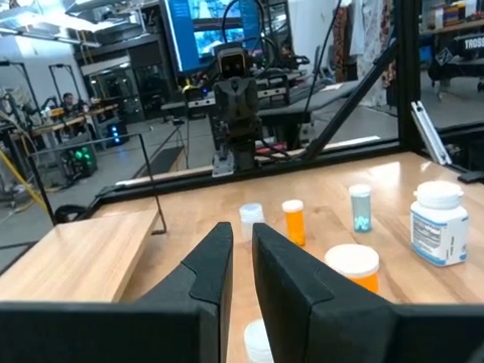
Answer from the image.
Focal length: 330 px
- With x increasing to the right across the image, is the x-coordinate of the bottle seen at (439, 213) less than that of the white cap seen at (351, 258)?
= no
- If someone at the camera is told to take the rightmost of the two, which do they pick, the bottle seen at (439, 213) or the white cap seen at (351, 258)?
= the bottle
